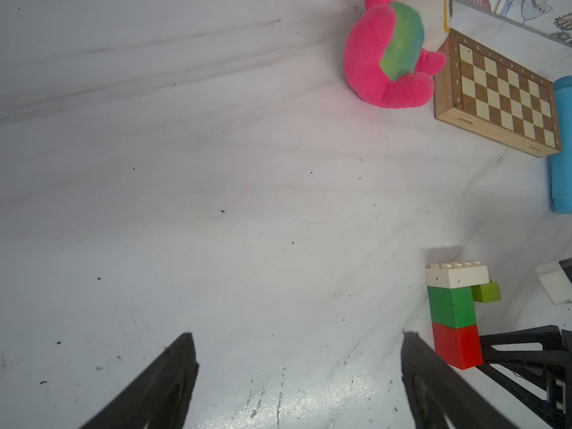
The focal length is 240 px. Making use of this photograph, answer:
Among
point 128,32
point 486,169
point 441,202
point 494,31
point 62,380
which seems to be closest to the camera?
point 62,380

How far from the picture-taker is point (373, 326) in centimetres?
25.5

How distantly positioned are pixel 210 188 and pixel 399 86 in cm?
21.8

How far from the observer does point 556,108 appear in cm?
37.6

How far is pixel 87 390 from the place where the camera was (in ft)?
0.609

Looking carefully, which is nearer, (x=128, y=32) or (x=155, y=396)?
(x=155, y=396)

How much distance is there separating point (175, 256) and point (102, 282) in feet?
0.173

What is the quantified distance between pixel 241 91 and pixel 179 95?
0.194 feet

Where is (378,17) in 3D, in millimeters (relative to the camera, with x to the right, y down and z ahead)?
(86, -170, 217)

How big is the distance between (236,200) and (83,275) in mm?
125

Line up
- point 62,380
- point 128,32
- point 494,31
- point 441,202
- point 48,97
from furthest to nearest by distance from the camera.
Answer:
1. point 494,31
2. point 441,202
3. point 128,32
4. point 48,97
5. point 62,380

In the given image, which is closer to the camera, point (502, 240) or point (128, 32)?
point (128, 32)

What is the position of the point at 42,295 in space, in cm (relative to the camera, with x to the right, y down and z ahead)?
(-17.3, 5.4, 18.6)

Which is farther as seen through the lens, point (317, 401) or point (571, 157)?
point (571, 157)

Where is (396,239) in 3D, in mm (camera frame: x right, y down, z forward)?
(130, 27, 280)

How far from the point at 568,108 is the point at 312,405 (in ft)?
1.891

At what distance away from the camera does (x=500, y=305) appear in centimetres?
31.1

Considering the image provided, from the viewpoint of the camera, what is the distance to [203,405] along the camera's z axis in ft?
0.668

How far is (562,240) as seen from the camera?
0.373m

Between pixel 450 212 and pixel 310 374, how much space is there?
0.253 meters

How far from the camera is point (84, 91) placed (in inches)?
8.38

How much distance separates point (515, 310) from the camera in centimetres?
31.9

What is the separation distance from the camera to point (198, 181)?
0.227 metres
